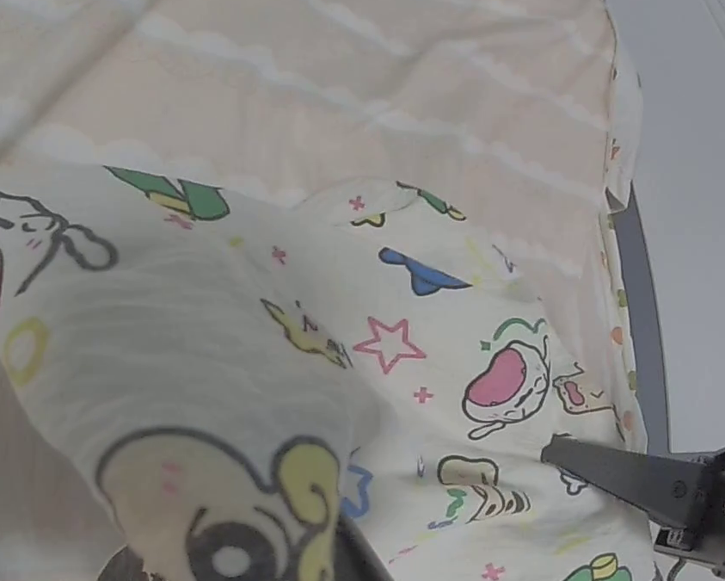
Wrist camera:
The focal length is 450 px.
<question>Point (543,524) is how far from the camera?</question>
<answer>0.158 meters.</answer>
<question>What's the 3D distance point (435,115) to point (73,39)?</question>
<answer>0.236 meters.</answer>
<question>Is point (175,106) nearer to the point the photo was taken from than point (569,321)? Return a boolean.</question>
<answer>True</answer>
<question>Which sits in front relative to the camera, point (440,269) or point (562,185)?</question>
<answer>Point (440,269).</answer>
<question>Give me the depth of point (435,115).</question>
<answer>0.305 meters.</answer>
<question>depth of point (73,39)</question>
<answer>0.150 meters.</answer>
